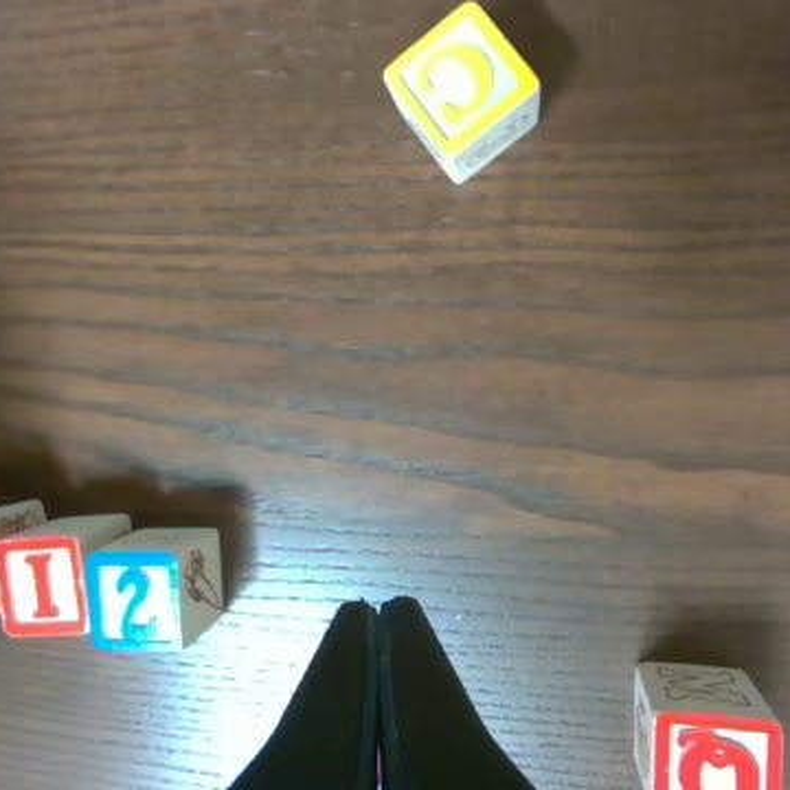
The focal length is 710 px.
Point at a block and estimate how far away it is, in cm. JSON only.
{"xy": [459, 80], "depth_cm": 18.0}
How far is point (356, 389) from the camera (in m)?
0.221
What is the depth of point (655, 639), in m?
0.206
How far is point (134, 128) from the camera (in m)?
0.233
